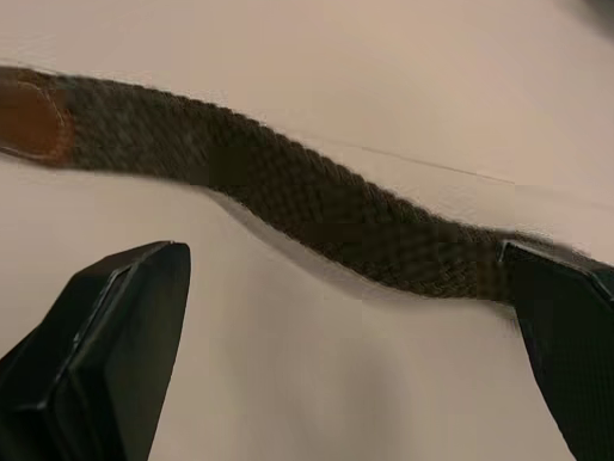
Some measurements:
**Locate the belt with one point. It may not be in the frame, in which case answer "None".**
(300,195)

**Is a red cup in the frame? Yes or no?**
No

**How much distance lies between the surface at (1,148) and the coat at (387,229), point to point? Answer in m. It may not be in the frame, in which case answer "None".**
None

